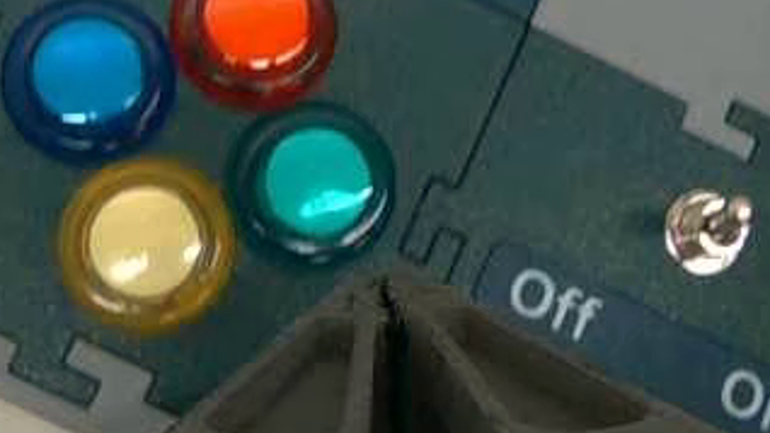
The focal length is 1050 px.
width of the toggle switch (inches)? 0.6 inches
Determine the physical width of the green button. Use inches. 1.2 inches
